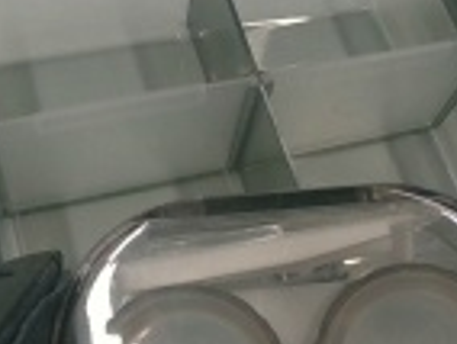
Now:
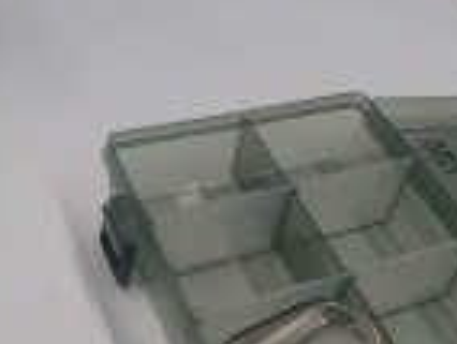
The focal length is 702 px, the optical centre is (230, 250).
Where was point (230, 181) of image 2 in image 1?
[181, 36]
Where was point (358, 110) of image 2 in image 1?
out of view
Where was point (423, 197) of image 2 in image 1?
out of view
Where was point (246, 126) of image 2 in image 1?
out of view
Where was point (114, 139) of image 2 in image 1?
out of view
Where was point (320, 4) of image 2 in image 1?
out of view
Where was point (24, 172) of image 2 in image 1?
out of view
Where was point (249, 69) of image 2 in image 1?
out of view
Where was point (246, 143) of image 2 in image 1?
out of view
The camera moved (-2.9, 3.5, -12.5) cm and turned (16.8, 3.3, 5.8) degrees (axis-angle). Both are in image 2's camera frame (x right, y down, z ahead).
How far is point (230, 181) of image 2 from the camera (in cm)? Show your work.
In image 1: (181, 36)
Lens distortion: small
Without the rotation = (181, 36) rotated by (-16.8, -3.3, -5.8) degrees = (132, 255)
Disparity in x = 132 - 230 = -98 px
Pixels from centre = 132 - 230 = -98 px
Depth = (focal length * move right - pixels from centre * move ahead) / disparity = (702 * (-2.9) - (-98) * (-12.5)) / (-98) = (-2035.8 - 1225) / (-98) = -3260.8 / (-98) = 33.3 cm
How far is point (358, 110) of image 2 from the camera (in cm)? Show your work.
In image 1: out of view, so can't triangulate
Depth by eye: about 33.9 cm
